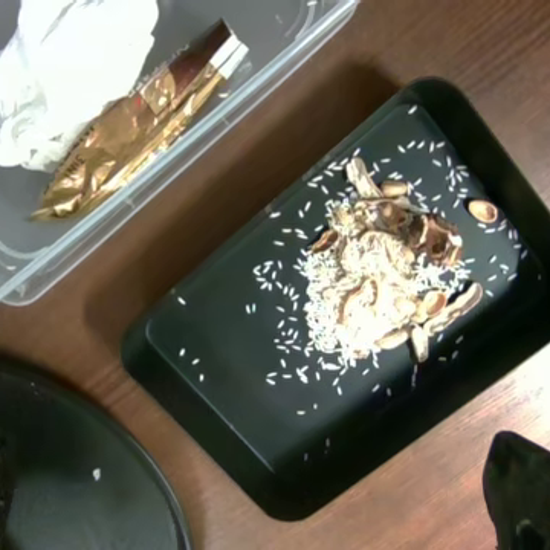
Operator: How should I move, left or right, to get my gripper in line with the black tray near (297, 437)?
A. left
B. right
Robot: B.
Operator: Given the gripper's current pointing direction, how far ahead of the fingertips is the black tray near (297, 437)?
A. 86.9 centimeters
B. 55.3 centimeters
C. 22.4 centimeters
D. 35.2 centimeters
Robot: C.
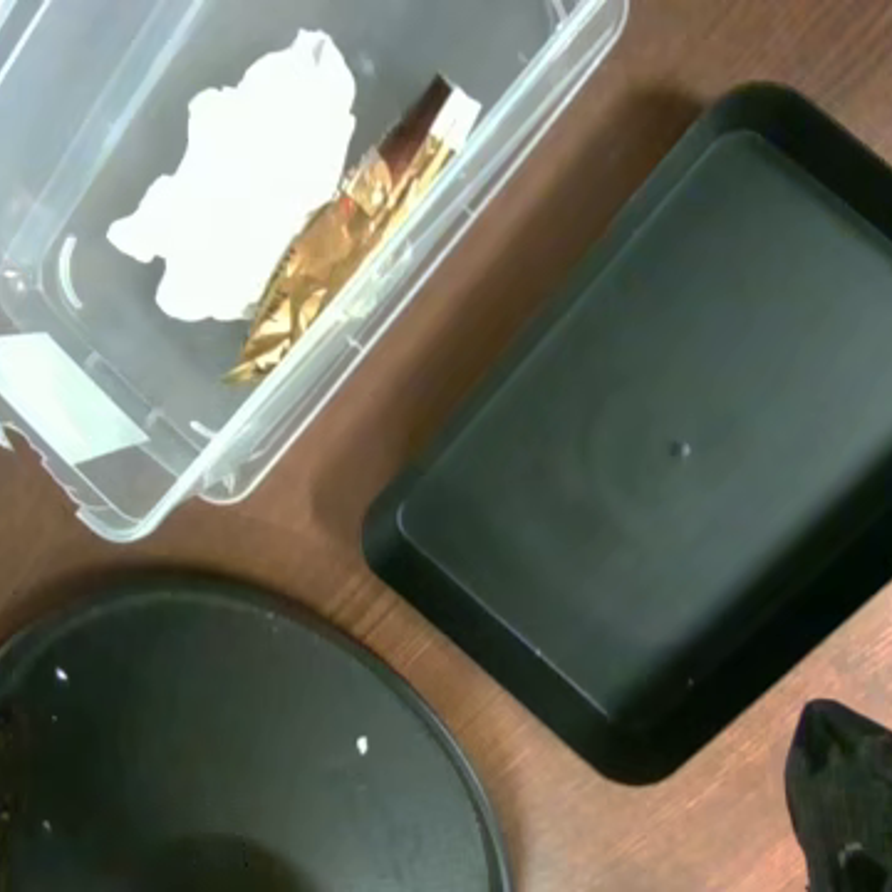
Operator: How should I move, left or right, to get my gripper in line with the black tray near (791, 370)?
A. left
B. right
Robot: B.
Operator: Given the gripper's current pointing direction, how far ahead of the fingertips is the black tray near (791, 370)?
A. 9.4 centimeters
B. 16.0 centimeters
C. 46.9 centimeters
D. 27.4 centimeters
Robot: D.
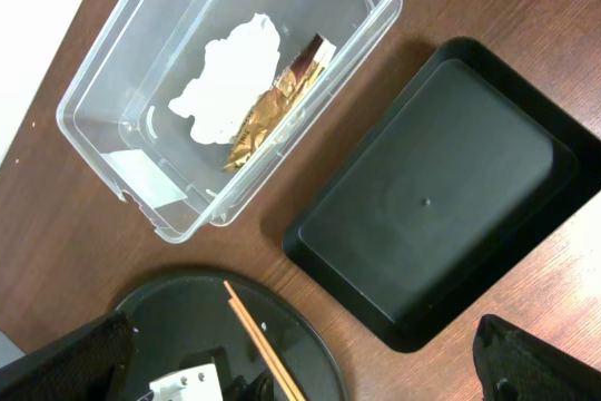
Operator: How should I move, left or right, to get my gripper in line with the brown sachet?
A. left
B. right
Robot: A.
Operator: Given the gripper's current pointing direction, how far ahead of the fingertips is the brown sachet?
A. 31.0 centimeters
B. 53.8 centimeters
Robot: A.
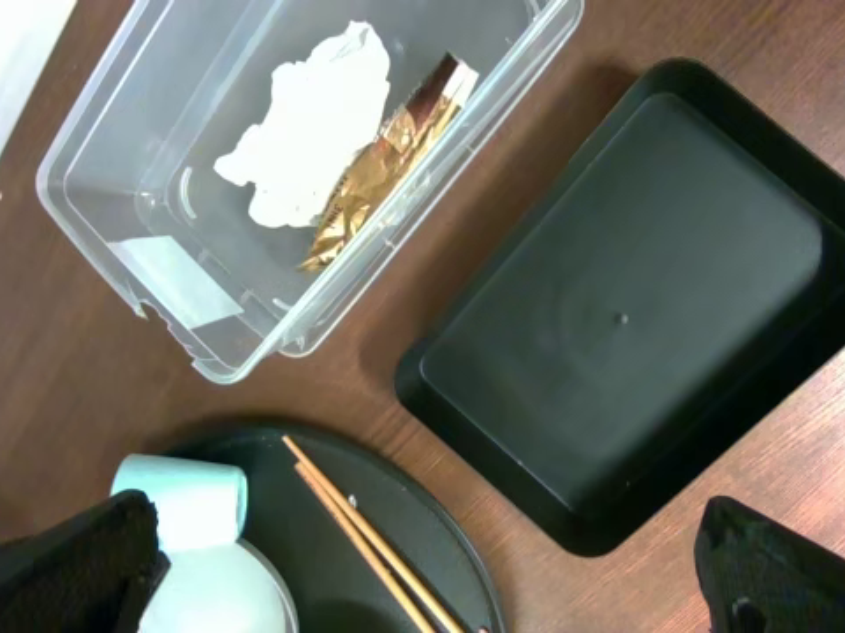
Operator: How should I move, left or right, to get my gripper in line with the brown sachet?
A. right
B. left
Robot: B.
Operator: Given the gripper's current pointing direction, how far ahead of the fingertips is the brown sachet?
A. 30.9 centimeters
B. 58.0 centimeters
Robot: A.
